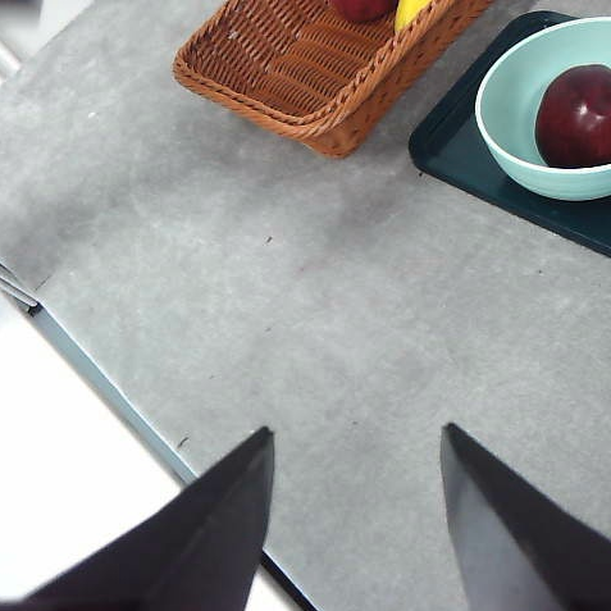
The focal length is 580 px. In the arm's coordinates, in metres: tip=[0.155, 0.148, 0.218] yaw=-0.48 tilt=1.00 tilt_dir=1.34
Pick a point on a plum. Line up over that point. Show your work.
Plum: at (592, 114)
Going straight down, the gripper lands at: (500, 580)
Error right in the image ≈ 0.090 m
Error up in the image ≈ 0.225 m
Image right, in the arm's axes = (cos(yaw), sin(yaw)) = (cos(-0.48), sin(-0.48)) = (0.887, -0.462)
Image up, in the arm's axes = (-sin(yaw), cos(yaw)) = (0.462, 0.887)
Move = error right × image right + error up × image up = 0.090 × (0.887, -0.462) + 0.225 × (0.462, 0.887) = (0.184, 0.158) m
Goal = tip + move = (0.155, 0.148) + (0.184, 0.158) = (0.339, 0.306) m
Distance to move = √(0.184² + 0.158²) = 0.243 m
Lined up before the move (within 0.02 m)? 0.243 ≥ 0.02, so no
